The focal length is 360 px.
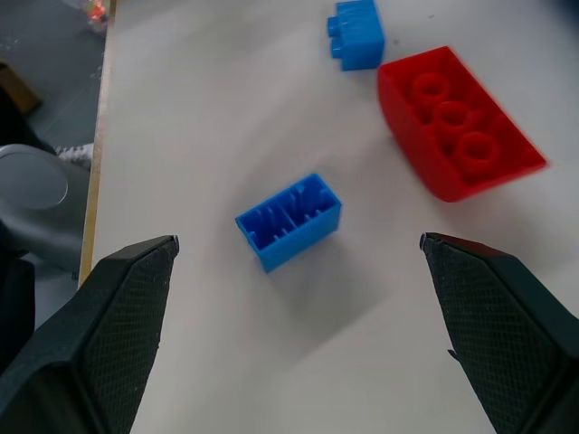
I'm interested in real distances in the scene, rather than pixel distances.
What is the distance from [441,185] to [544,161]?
3.5cm

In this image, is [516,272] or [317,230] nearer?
[516,272]

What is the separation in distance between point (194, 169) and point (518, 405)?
145mm

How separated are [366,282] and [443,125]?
0.067 metres

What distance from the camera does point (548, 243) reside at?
0.426ft

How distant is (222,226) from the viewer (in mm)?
152

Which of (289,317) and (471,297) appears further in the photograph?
(289,317)

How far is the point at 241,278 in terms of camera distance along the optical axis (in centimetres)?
14.1

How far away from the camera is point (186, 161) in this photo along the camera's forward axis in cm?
17.0

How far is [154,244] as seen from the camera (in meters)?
0.086

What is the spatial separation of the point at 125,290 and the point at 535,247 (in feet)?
0.451

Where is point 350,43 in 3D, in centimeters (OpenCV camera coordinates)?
(3.2, -8.3, 17.1)

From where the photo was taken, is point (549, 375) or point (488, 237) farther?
point (488, 237)

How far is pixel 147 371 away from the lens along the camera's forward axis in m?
0.079

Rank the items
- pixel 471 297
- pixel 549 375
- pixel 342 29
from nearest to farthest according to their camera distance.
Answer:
pixel 549 375
pixel 471 297
pixel 342 29

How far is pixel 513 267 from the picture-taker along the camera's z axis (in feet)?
0.238

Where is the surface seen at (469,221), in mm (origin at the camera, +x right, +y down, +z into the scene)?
(72, 2, 138)

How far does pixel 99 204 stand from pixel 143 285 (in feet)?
0.347

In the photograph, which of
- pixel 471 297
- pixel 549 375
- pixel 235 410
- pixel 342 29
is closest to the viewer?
pixel 549 375

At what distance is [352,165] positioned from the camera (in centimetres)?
15.9

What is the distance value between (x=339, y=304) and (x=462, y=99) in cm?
9.7

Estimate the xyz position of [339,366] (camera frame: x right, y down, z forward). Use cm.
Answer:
(1.9, 5.1, 12.2)

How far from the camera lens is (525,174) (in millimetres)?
126
